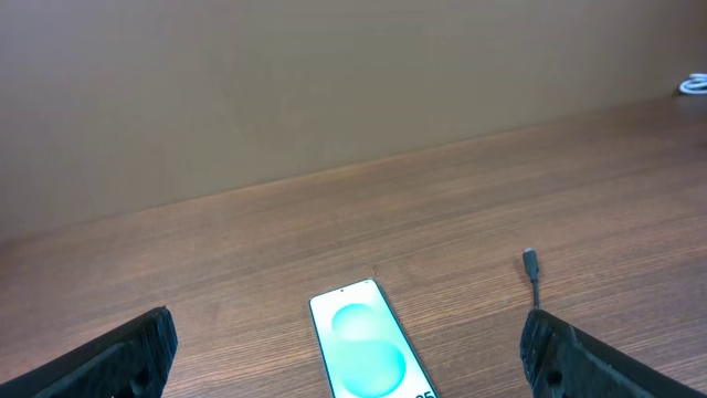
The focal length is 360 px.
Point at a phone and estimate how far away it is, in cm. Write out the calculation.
Position in the image: (371, 363)
Opposite edges: (324, 361), (404, 337)
Size in pixels = sqrt((404 - 324)^2 + (361 - 337)^2) = 84 px
Actual size ≈ 6.7 cm
Depth = focal length * actual size / size in pixels = 360 * 6.7 / 84 = 28.7 cm
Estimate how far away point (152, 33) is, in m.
0.485
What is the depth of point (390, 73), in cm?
58.0
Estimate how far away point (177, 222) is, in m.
0.539
